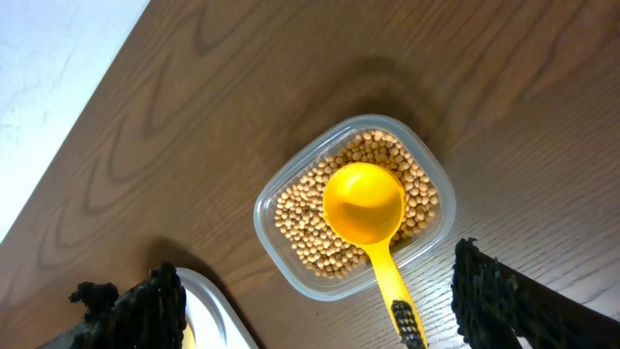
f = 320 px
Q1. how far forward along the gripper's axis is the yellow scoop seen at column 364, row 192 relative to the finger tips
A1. 15.0cm

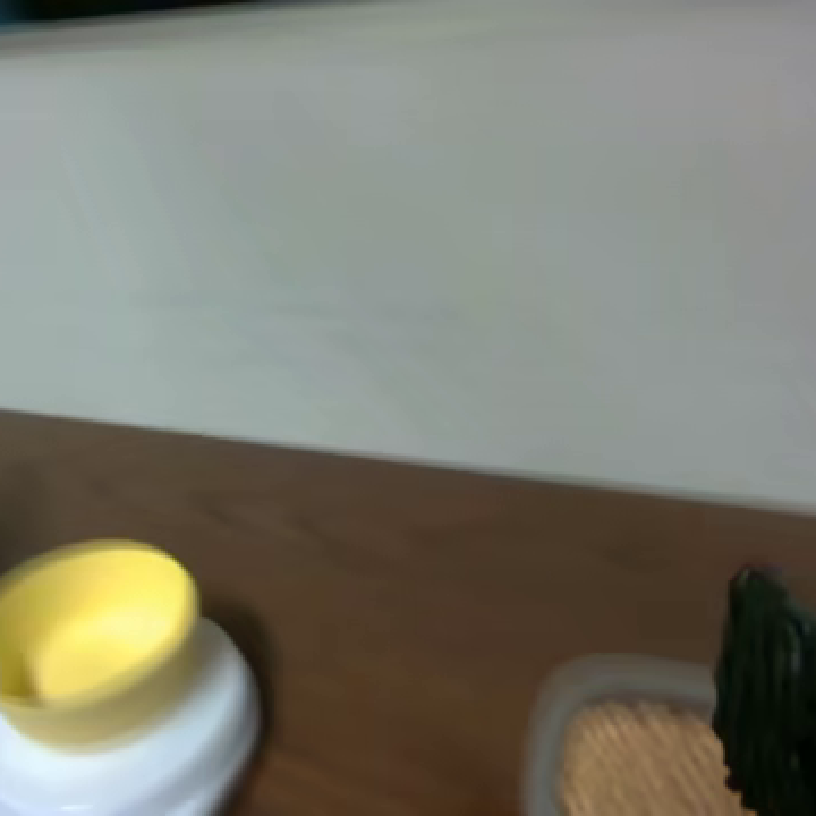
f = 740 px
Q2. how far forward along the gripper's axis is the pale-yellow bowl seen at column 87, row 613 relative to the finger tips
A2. 26.9cm

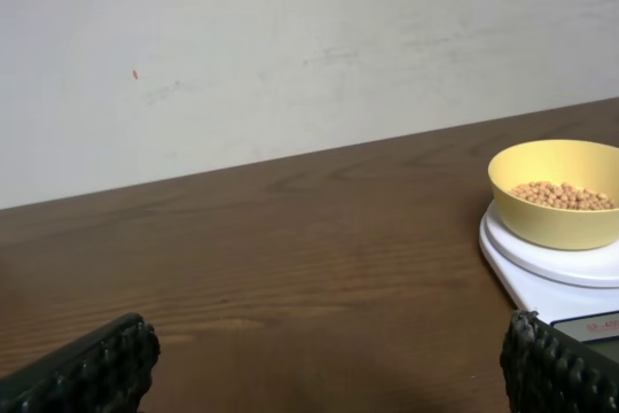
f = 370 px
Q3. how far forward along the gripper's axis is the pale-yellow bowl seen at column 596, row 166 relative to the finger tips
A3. 23.8cm

